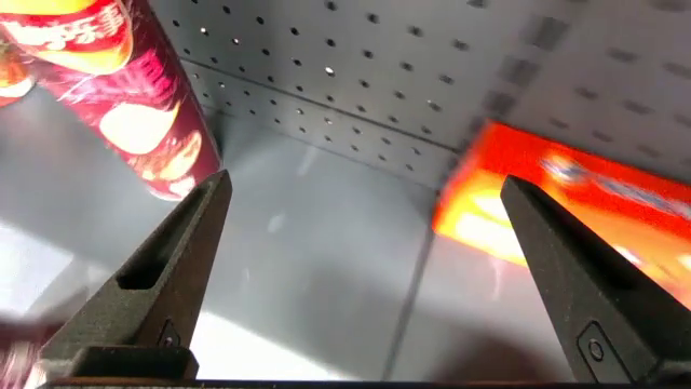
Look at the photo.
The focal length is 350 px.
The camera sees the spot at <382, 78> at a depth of twenty-two centimetres.
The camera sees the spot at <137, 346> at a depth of six centimetres.
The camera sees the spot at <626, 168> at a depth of twenty centimetres.
